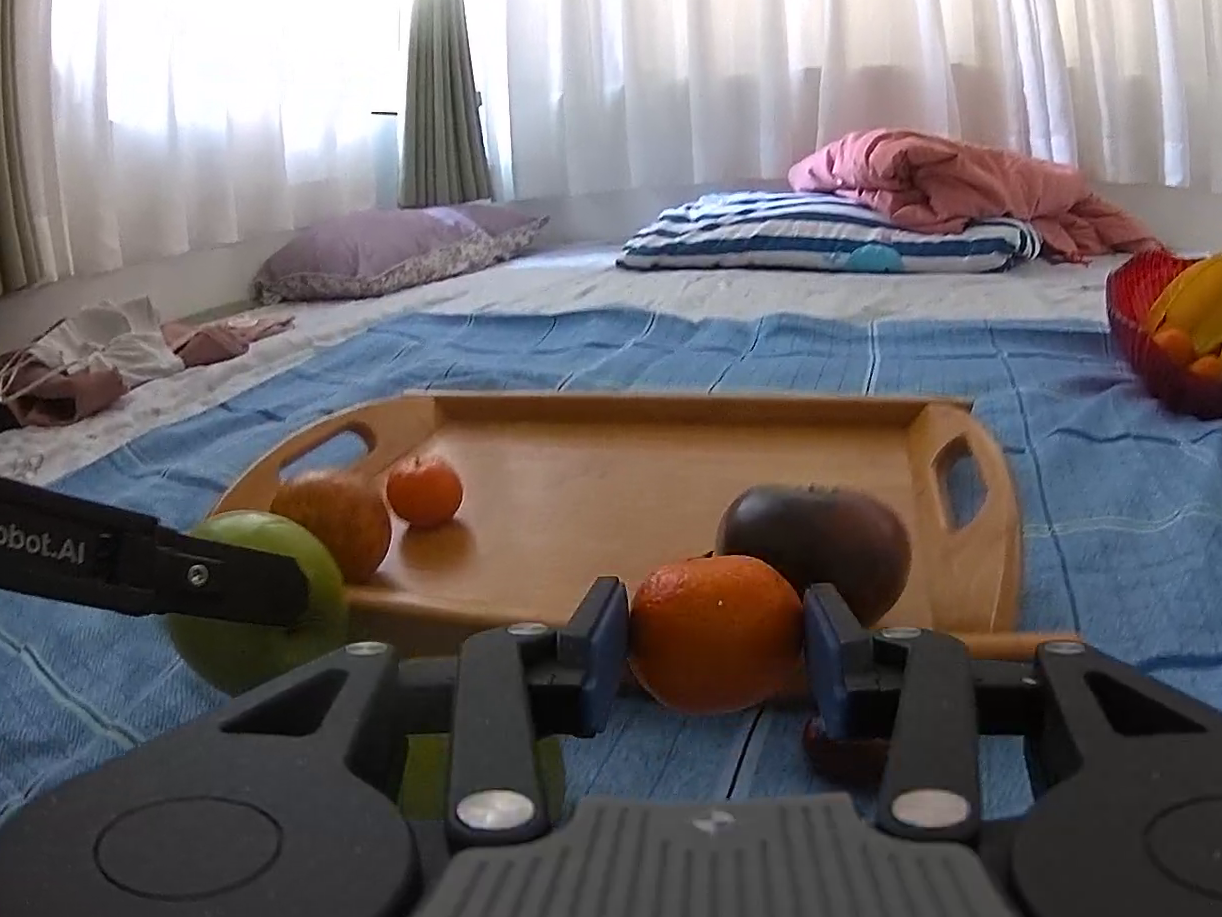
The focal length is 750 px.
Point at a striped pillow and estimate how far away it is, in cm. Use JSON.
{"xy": [755, 228], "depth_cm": 121.5}
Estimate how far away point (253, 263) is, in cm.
132.9
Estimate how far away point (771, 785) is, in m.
0.187
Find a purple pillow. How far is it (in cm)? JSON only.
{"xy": [383, 250], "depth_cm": 132.6}
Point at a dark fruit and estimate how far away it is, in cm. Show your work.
Position in the image: (844, 539)
Opposite edges: (735, 500), (907, 578)
Size in the image = √((907 - 735)² + (578 - 500)²) = 189 px
Actual size ≈ 6.0 cm
Distance from the camera = focal length × actual size / size in the image = 750 × 6.0 / 189 = 23.8 cm
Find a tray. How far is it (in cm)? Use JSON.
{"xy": [577, 485], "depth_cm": 37.7}
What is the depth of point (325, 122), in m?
1.428
